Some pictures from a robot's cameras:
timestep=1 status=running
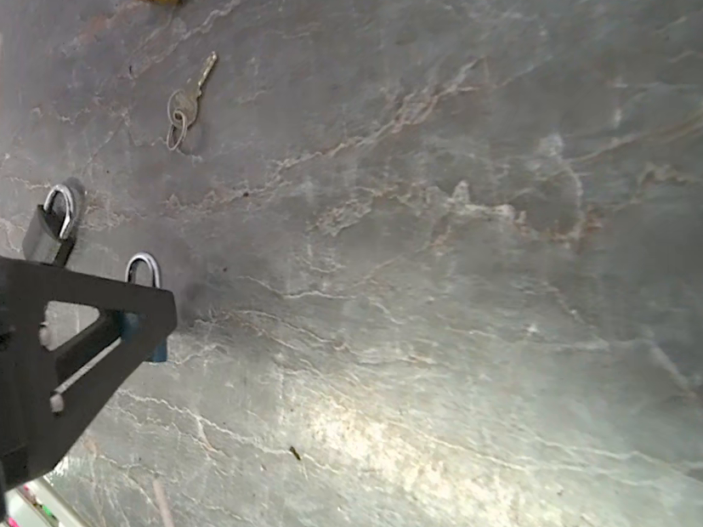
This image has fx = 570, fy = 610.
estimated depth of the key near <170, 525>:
9.3 inches
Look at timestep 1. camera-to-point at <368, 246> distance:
7.8 inches
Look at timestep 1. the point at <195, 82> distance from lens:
9.5 inches
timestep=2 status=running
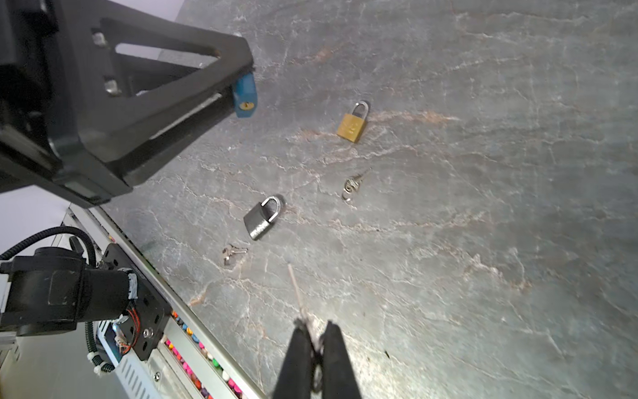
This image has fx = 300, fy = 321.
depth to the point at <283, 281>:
13.0 inches
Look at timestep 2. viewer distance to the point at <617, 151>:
8.4 inches
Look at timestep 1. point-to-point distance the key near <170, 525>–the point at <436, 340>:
5.6 inches
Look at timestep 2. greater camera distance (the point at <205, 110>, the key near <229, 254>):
the key near <229, 254>
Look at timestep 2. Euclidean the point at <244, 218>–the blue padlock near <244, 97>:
8.8 inches
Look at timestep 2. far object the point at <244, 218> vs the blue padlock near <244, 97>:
the point at <244, 218>
